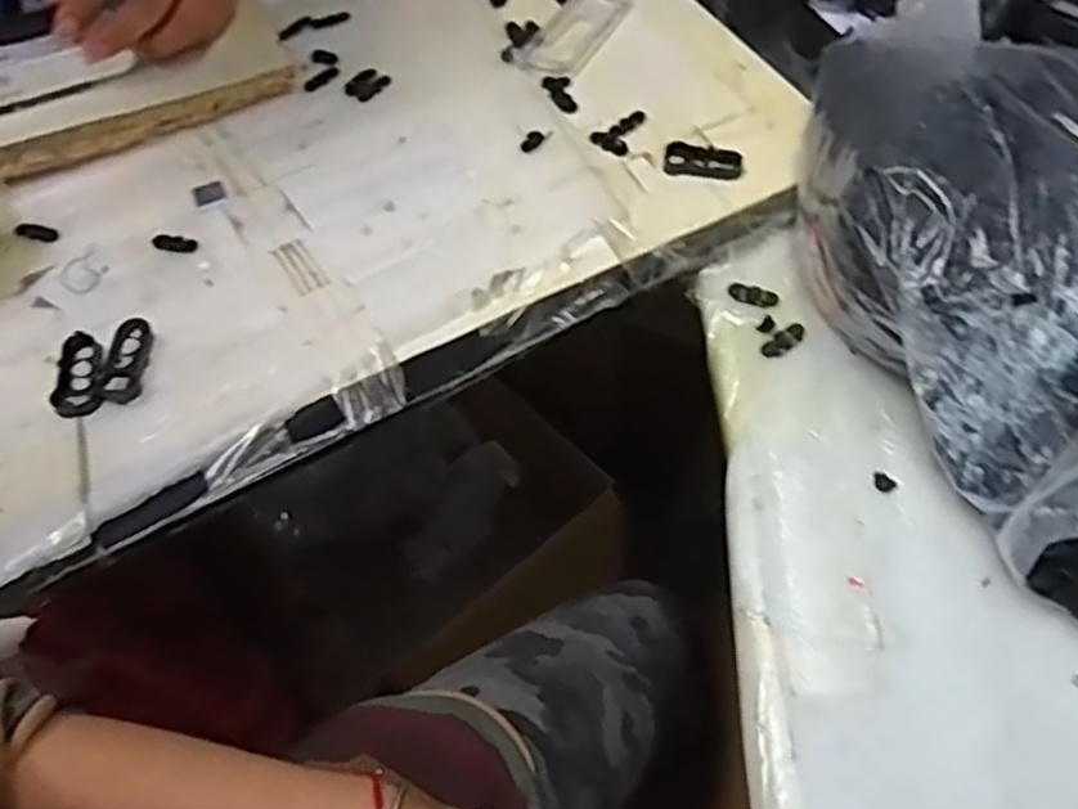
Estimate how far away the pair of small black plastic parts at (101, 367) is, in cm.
46.5
